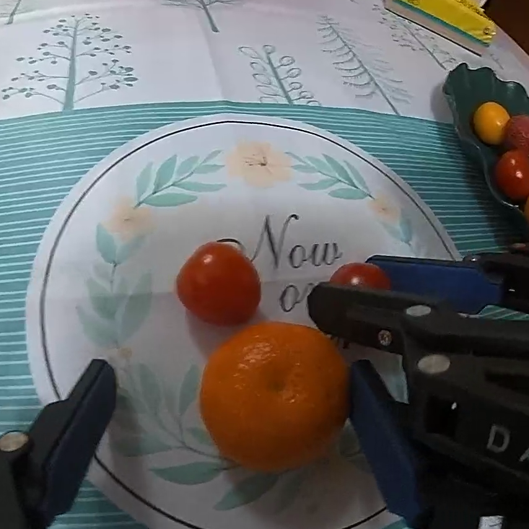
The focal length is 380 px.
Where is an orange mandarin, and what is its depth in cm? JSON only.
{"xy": [272, 394], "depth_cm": 9.7}
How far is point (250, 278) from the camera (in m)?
0.13
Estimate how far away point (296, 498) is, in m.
0.11
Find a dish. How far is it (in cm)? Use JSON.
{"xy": [463, 95], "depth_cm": 23.1}
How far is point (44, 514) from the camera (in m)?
0.06
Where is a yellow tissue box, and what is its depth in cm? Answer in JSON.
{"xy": [438, 3], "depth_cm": 30.1}
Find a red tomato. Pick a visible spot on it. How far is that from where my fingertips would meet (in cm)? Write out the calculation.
Where the fingertips would meet: pixel (224, 367), depth ≈ 13.1 cm
Red tomato: pixel (218, 283), depth ≈ 12.3 cm
Ahead = object depth - fingertip depth = 12.3 - 13.1 = -0.8 cm
Right of the fingertips ≈ -0.2 cm
Down from the fingertips ≈ -3.0 cm
Distance = sqrt(ahead^2 + right^2 + down^2) = sqrt((-0.8)^2 + (-0.2)^2 + (-3.0)^2) = 3.1 cm
